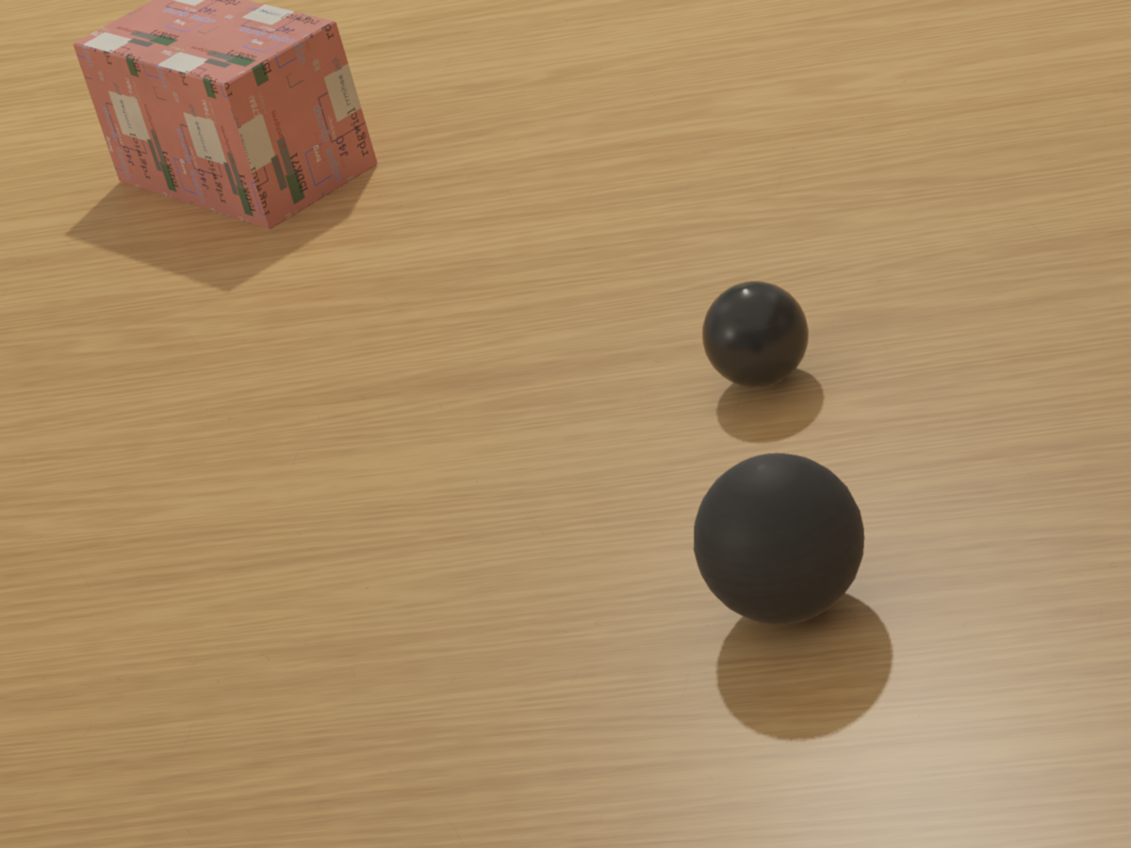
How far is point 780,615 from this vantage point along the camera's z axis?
3.585 feet

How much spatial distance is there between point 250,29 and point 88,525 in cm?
29.4

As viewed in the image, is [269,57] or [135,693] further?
[269,57]

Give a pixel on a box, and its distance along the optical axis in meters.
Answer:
(227,106), 1.441 meters

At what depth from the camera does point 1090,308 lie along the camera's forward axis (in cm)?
124.4

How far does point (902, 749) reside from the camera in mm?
1040

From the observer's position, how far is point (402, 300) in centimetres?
138.2

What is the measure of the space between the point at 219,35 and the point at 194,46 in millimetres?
13

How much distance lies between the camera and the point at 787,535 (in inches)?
42.45

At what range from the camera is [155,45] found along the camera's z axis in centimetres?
149.0

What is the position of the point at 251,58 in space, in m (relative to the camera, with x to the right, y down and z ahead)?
(-0.136, -0.159, 1.451)

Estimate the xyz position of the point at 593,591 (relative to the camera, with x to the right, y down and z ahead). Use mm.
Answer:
(10, 58, 1159)

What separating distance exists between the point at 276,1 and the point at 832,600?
703 millimetres

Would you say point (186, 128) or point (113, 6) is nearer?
point (186, 128)

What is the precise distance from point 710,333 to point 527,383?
0.093m

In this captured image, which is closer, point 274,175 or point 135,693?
point 135,693

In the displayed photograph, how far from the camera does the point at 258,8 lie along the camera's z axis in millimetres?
1500

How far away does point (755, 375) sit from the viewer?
1.233 metres
